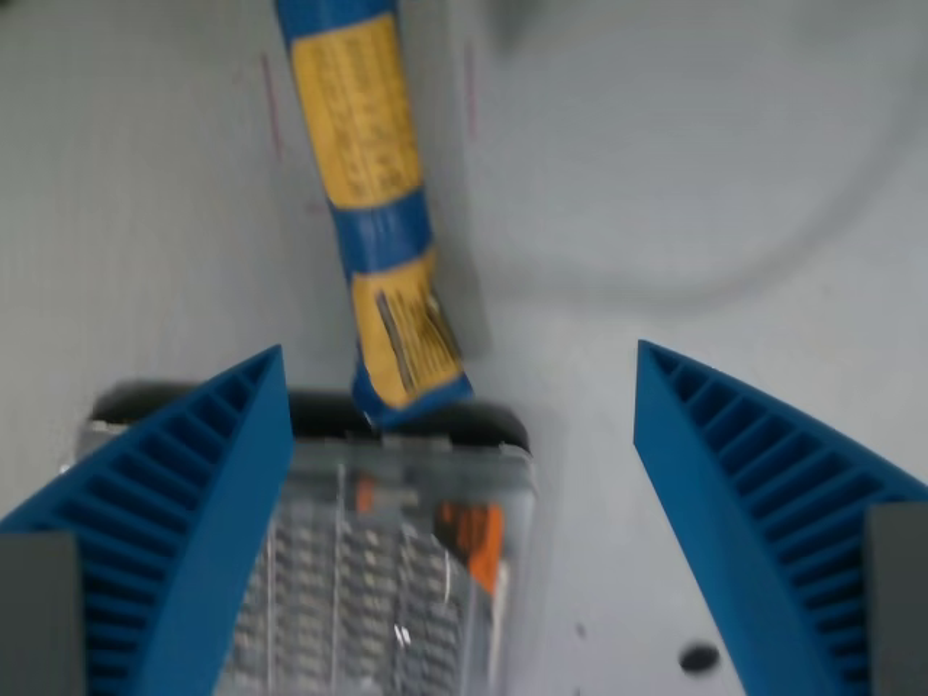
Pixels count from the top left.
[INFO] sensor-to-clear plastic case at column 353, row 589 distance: 0.342 m
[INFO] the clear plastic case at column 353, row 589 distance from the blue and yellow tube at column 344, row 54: 0.199 m
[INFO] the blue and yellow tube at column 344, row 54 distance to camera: 0.248 m
